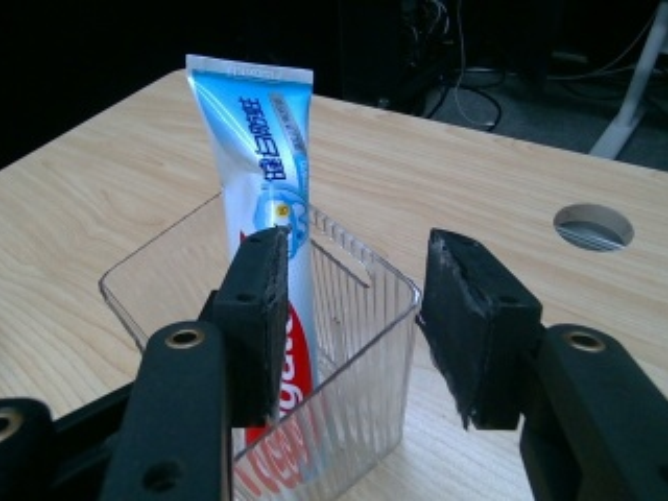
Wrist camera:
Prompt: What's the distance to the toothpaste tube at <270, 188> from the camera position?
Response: Roughly 17.9 cm.

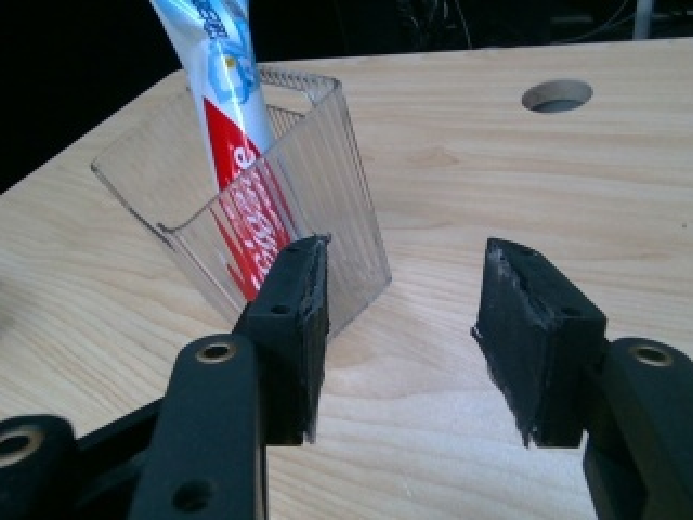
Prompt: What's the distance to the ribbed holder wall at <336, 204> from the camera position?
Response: Roughly 20.9 cm.

